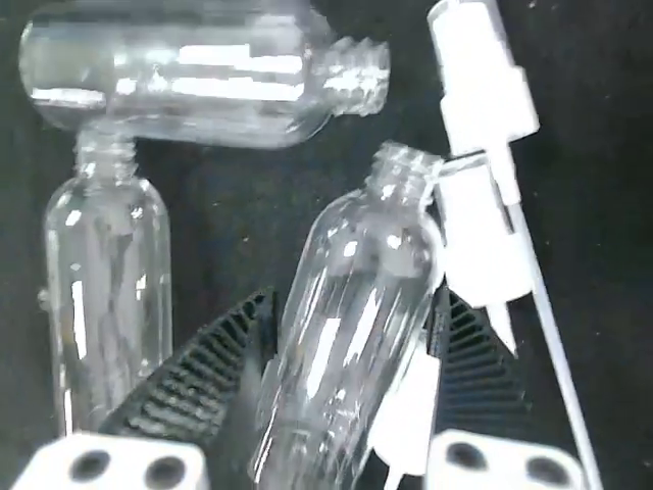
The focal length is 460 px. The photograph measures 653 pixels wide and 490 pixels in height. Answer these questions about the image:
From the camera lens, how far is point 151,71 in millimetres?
129

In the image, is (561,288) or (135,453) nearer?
(135,453)

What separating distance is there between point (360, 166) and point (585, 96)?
0.067m

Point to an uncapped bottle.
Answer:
[347, 346]

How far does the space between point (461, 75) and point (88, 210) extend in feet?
0.400

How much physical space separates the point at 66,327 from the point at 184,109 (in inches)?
3.53

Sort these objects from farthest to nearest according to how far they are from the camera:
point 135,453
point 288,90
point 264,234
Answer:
point 264,234, point 288,90, point 135,453

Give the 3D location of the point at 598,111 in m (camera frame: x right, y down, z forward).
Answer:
(0.078, -0.035, 0.130)

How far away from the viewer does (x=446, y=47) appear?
133 millimetres

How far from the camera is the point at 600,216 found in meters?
0.136

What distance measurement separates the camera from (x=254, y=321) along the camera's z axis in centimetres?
11.4

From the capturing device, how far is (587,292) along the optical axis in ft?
0.464

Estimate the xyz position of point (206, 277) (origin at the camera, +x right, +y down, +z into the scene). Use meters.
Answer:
(-0.045, 0.015, 0.183)

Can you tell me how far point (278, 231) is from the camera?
6.66 inches

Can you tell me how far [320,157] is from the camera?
158mm

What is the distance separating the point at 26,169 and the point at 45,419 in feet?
0.406

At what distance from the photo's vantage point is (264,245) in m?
0.172

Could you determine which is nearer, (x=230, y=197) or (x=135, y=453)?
(x=135, y=453)
